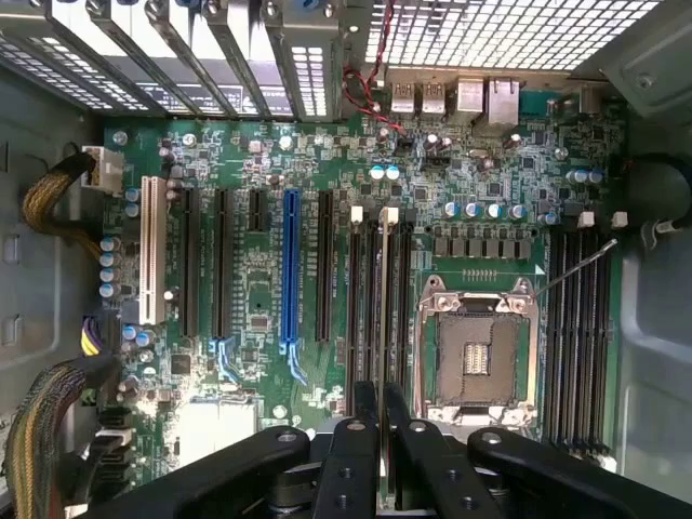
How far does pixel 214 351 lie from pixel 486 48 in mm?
223

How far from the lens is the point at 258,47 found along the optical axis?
0.555 ft

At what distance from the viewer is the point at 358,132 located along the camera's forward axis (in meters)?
0.260

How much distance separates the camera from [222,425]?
25.8 centimetres

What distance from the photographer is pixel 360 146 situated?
260 millimetres

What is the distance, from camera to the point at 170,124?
257mm

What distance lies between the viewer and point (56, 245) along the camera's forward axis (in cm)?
22.7

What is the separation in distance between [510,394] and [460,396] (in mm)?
32

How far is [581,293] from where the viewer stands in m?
0.265

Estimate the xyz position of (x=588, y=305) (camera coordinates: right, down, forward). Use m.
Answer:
(0.151, 0.026, 0.263)

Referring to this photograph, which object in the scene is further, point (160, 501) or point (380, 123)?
point (380, 123)

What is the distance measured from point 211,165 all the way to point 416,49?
136 mm

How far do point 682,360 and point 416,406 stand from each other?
0.144 meters

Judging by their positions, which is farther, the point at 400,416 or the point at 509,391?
the point at 509,391

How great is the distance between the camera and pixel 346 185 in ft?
0.856

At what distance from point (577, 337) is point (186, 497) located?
25.7 centimetres

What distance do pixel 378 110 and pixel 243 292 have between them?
0.136 metres

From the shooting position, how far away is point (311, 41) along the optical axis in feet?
0.521

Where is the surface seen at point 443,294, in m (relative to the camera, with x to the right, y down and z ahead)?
(0.060, 0.018, 0.260)

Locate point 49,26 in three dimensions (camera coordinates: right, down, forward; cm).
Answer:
(-10.8, -8.6, 15.3)

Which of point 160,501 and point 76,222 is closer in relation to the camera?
point 160,501

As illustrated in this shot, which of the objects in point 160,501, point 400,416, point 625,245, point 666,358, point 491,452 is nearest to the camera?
point 160,501

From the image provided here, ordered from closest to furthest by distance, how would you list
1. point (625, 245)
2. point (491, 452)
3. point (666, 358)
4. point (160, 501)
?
1. point (160, 501)
2. point (491, 452)
3. point (666, 358)
4. point (625, 245)
